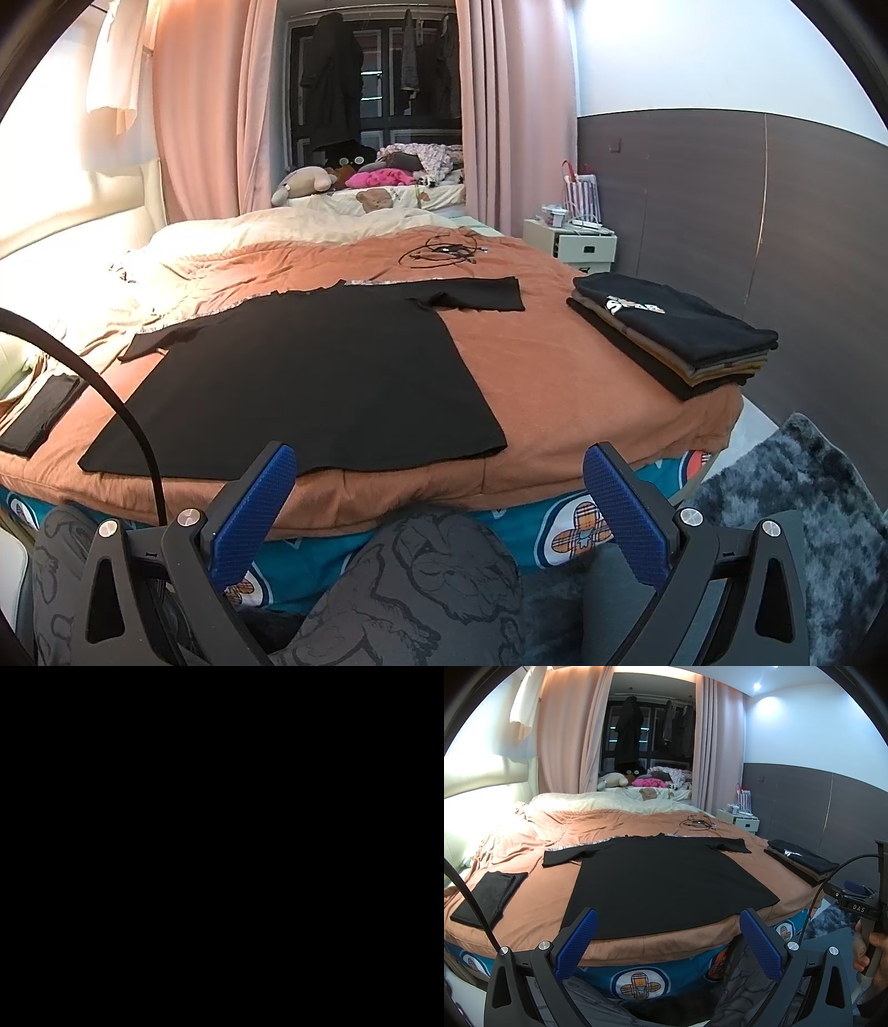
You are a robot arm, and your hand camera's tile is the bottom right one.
Question: Say the depth of the black T-shirt at pixel (x=666, y=877). (Unit: cm) Return JSON.
Answer: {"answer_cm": 51.4}

Question: Let me know the depth of the brown bed cover at pixel (x=535, y=844). (Unit: cm) Return JSON.
Answer: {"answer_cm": 68.4}

Question: So how far away from us is the point at (x=698, y=821) in this picture? (Unit: cm) Return JSON.
Answer: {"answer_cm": 119.8}

Question: Which of the two, the point at (x=801, y=882) or the point at (x=640, y=752), is further from the camera? Return JSON.
Answer: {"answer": "point at (x=640, y=752)"}

Question: Which one is farther, camera-wise: the point at (x=683, y=902) or the point at (x=582, y=721)? Return JSON.
Answer: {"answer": "point at (x=582, y=721)"}

